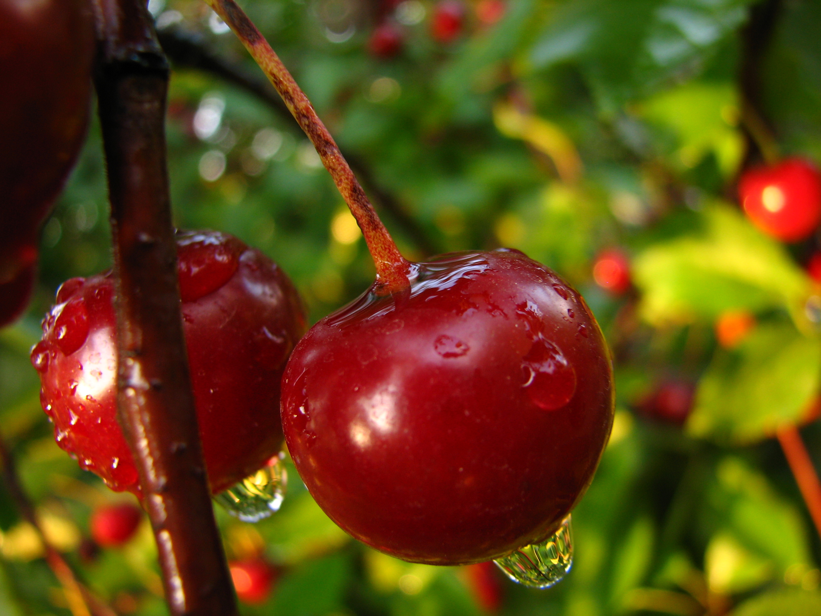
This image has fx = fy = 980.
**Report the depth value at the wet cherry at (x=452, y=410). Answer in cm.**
5.2 cm

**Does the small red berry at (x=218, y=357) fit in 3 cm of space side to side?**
yep

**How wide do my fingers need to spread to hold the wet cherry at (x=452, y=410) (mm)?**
18 mm

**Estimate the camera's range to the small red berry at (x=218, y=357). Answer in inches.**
2.3 in

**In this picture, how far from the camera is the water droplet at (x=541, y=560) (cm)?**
5.8 cm

